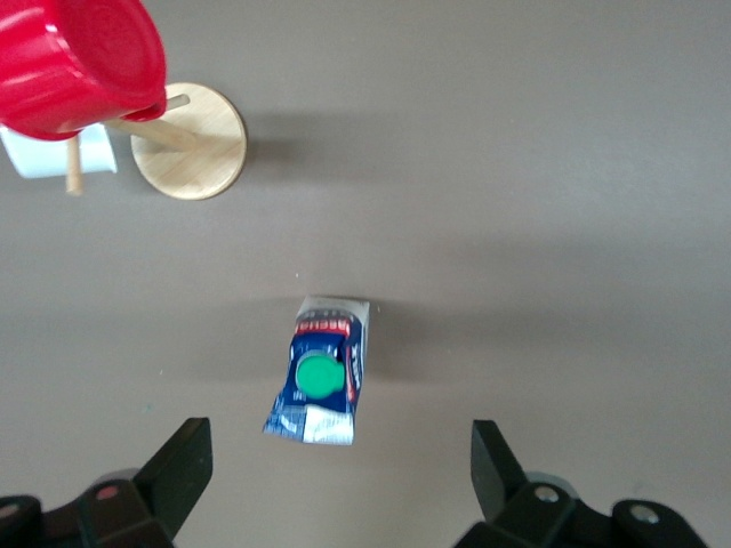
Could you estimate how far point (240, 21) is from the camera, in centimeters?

47.2 centimeters.

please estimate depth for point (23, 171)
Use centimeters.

33.9 centimeters.

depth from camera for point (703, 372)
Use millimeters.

536 millimeters.

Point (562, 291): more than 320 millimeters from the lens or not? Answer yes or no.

Yes.

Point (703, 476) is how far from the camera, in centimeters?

55.8 centimeters.

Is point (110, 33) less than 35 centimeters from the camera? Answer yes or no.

Yes.

